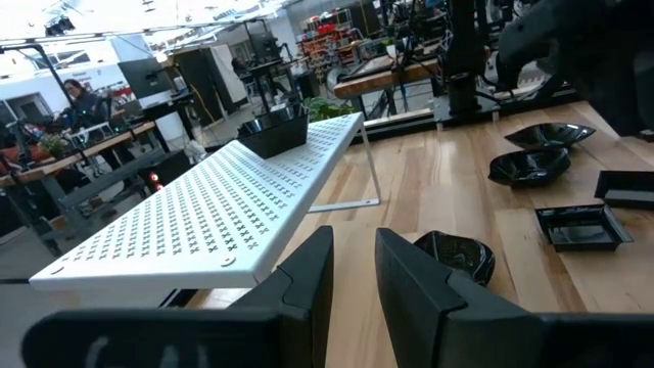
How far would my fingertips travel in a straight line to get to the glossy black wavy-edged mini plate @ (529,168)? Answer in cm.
The straight-line distance between the gripper tips and the glossy black wavy-edged mini plate @ (529,168) is 40.2 cm.
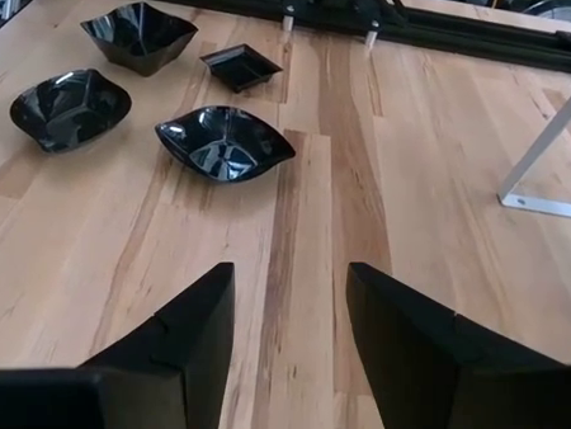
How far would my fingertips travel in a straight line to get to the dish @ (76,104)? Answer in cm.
The straight-line distance between the gripper tips and the dish @ (76,104) is 31.7 cm.
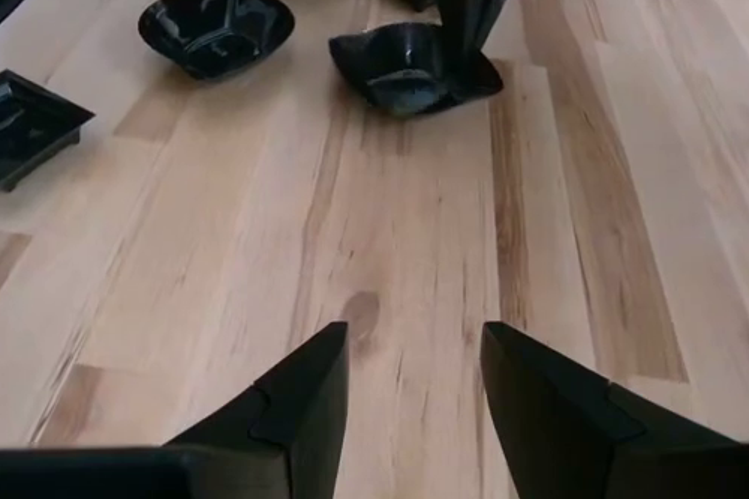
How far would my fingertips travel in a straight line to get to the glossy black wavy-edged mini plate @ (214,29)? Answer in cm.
The straight-line distance between the gripper tips and the glossy black wavy-edged mini plate @ (214,29) is 29.1 cm.
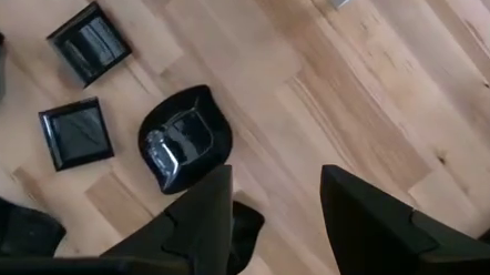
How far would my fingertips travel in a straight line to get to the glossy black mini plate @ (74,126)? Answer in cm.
The straight-line distance between the gripper tips and the glossy black mini plate @ (74,126) is 31.9 cm.
